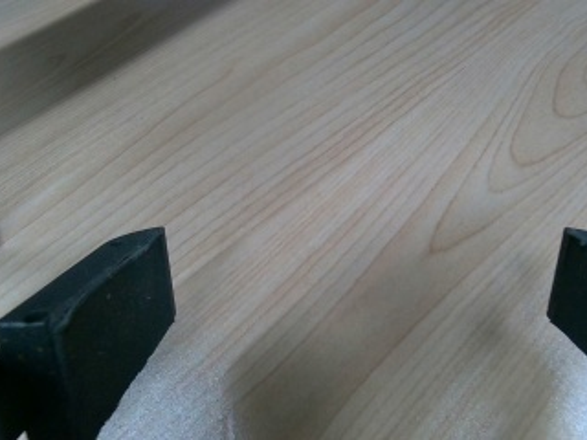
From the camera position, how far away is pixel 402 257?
8.04 inches

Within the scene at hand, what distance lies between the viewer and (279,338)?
0.629ft

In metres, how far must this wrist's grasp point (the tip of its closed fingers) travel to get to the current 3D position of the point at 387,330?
0.089

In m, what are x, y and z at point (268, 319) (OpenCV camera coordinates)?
(-0.012, 0.049, 0.198)

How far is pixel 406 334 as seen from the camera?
18.3 centimetres

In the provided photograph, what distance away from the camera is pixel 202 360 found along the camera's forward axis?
19.1cm

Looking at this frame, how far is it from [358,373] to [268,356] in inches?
1.67

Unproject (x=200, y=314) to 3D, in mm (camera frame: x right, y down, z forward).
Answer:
(-46, 48, 204)

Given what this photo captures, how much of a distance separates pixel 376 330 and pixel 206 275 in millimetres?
94

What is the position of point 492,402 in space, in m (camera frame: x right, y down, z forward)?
(0.084, 0.077, 0.161)

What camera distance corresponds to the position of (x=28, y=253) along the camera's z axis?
242 millimetres

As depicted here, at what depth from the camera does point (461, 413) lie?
0.529 feet

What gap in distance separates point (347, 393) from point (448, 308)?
0.203 feet

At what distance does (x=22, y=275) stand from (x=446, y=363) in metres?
0.231

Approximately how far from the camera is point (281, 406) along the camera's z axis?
17.5cm

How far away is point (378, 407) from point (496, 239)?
0.342 ft

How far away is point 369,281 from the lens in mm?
200

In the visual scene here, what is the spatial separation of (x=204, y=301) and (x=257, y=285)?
0.028 m

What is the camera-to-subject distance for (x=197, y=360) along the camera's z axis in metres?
0.191
